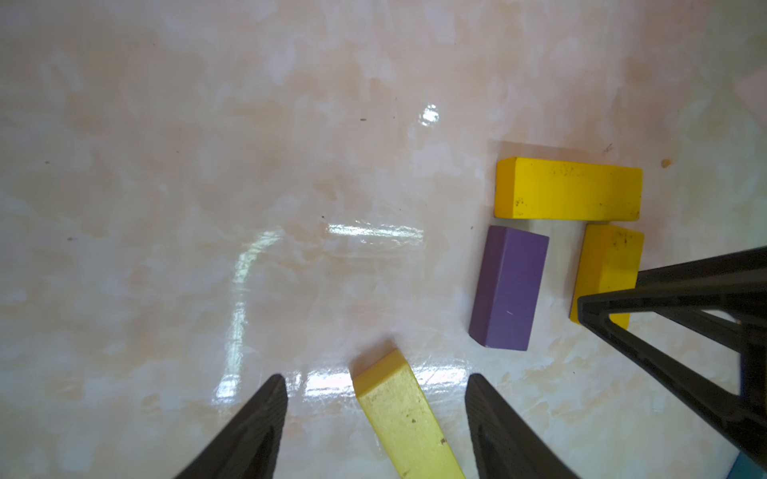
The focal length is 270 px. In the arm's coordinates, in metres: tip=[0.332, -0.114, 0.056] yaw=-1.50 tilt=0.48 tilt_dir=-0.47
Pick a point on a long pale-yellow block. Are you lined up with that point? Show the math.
Long pale-yellow block: at (402, 414)
Where the gripper would land: (357, 336)
Offset right in the picture ≈ 0.020 m
Offset up in the picture ≈ -0.033 m
Picture right, in the arm's axes = (cos(yaw), sin(yaw)) = (cos(-1.50), sin(-1.50)) = (0.071, -0.997)
Picture up, in the arm's axes = (-sin(yaw), cos(yaw)) = (0.997, 0.071)
Move = offset right * picture right + offset up * picture up = 0.020 * (0.071, -0.997) + (-0.033) * (0.997, 0.071) = (-0.031, -0.022) m
Target = tip + move = (0.332, -0.114) + (-0.031, -0.022) = (0.301, -0.136) m
Length of the move = sqrt((-0.031)^2 + (-0.022)^2) = 0.038 m
Lined up (within 0.02 m)? 0.038 >= 0.02, so no
